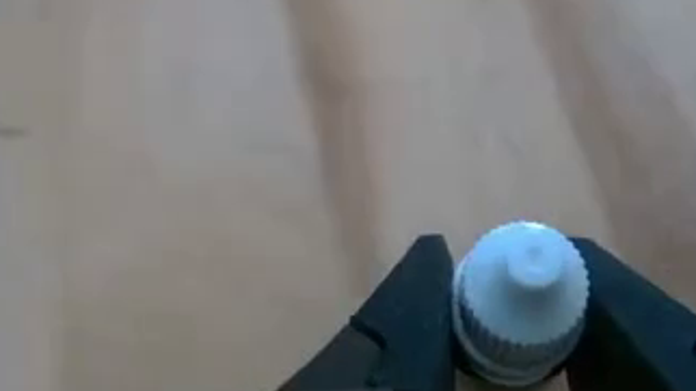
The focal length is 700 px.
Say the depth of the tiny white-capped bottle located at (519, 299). I'd estimate 3.1 inches.
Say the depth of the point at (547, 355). I'd estimate 3.3 inches.
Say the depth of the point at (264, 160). I'd estimate 5.0 inches.
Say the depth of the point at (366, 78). I'd estimate 5.2 inches.
